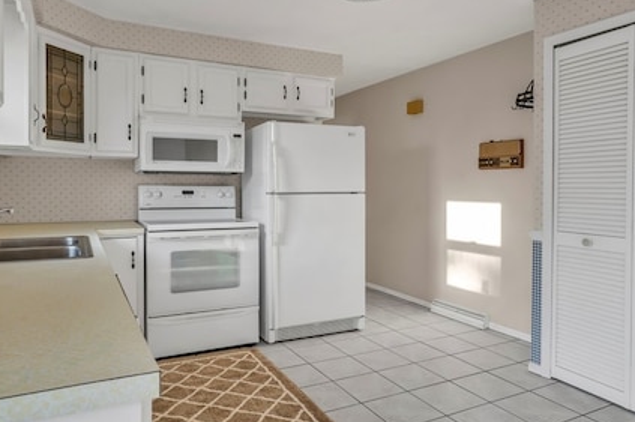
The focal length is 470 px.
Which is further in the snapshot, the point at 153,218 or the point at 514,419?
the point at 153,218

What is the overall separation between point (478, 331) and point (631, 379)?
145 cm

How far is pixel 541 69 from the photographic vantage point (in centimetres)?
305

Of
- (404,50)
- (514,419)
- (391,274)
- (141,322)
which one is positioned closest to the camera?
(514,419)

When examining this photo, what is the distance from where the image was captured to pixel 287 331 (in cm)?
377

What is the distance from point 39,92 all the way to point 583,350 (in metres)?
3.60

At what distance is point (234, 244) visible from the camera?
3579mm

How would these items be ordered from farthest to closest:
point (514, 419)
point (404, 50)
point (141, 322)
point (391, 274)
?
point (391, 274)
point (404, 50)
point (141, 322)
point (514, 419)

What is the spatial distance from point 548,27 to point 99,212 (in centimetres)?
348

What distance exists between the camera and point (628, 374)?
2.62 meters

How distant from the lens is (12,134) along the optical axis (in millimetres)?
2466

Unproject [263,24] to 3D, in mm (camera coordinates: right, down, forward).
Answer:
(-403, -1387, 3473)

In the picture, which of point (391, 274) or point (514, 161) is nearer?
point (514, 161)

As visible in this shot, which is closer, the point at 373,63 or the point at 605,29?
the point at 605,29

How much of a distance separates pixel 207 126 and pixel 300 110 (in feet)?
2.74

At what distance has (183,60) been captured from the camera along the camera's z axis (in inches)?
143

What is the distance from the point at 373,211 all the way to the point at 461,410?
10.7 ft

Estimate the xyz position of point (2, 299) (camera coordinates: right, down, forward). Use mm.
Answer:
(-854, 238, 1285)

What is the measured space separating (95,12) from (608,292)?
3.70 meters

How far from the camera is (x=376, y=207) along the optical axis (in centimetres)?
561

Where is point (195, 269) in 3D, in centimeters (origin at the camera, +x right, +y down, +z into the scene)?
(-89, 42, 346)

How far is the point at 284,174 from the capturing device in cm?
364

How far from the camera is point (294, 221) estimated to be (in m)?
3.71
